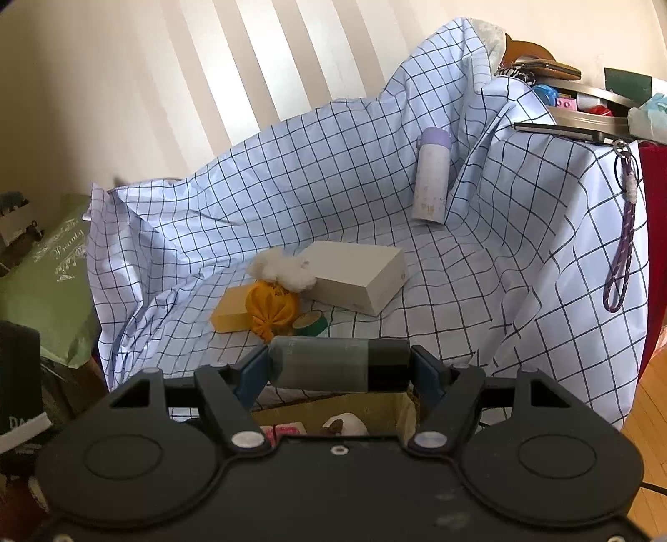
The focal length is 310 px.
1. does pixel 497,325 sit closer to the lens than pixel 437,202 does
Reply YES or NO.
YES.
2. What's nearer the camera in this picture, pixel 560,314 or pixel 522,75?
Pixel 560,314 is closer.
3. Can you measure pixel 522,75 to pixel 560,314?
36.5 centimetres
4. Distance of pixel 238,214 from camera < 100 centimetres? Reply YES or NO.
YES.
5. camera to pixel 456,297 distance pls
Looks like 37.3 centimetres.
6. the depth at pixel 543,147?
Close to 27.9 centimetres.
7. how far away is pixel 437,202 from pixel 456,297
Around 21.6 centimetres, point to point.
